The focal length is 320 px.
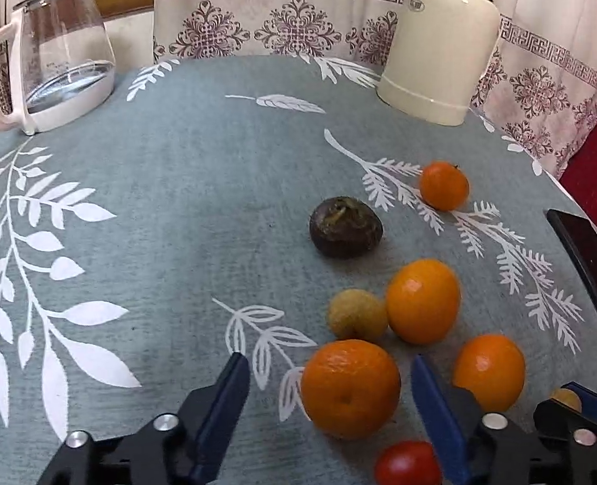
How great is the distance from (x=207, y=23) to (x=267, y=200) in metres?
0.438

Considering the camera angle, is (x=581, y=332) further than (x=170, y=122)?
No

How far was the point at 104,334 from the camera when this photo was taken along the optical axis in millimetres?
139

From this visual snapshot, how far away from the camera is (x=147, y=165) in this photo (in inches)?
9.30

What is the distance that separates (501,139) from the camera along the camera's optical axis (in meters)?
0.355

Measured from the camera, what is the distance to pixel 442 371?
140 mm

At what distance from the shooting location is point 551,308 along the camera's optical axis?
17.2cm

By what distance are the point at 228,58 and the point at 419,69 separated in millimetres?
287

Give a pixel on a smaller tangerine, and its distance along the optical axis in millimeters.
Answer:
(444, 185), 216 millimeters

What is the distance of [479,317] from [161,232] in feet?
0.652

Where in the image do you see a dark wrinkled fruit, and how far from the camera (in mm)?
[344, 226], 176 mm

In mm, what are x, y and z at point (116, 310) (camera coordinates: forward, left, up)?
(149, 97, -33)

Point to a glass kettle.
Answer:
(52, 69)

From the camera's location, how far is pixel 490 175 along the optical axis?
0.924ft

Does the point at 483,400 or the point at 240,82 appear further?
the point at 240,82

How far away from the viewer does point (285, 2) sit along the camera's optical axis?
44.4 cm

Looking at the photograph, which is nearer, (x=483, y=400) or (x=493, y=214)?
(x=483, y=400)

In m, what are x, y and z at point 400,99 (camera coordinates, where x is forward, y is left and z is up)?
(0.362, -0.122, 0.181)

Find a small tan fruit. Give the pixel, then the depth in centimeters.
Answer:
[357,315], 13.9 centimeters

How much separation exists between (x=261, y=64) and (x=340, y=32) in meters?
0.172

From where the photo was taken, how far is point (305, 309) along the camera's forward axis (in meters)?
0.161

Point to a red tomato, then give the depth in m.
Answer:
[407,470], 0.091 m
